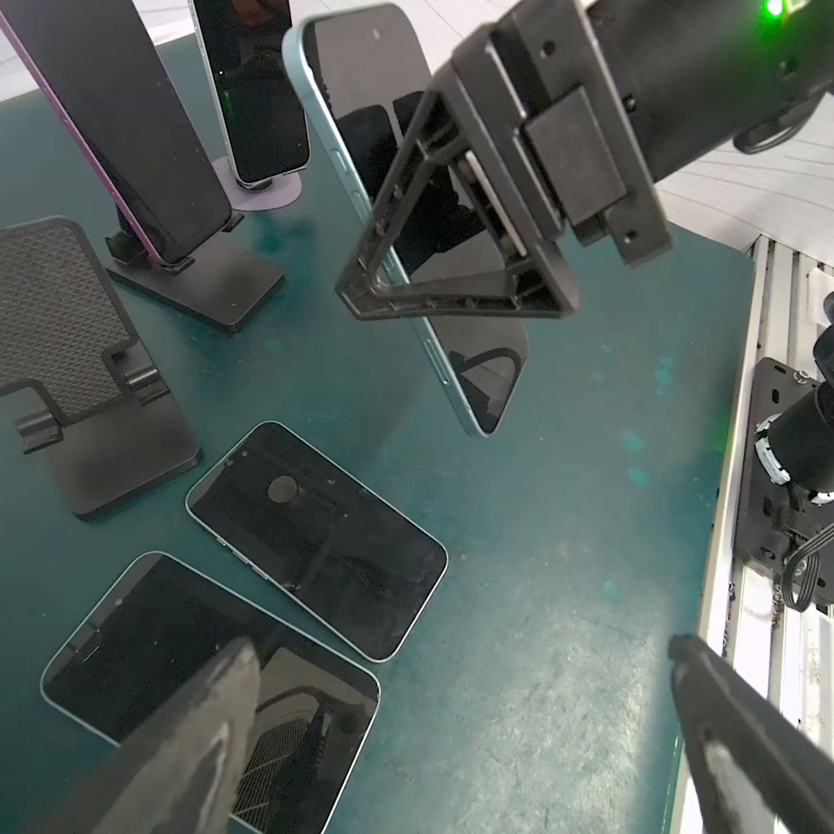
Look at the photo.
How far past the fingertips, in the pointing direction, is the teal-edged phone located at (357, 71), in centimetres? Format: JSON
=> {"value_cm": 11.2}
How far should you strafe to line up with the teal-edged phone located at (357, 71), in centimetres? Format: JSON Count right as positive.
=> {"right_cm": -3.1}
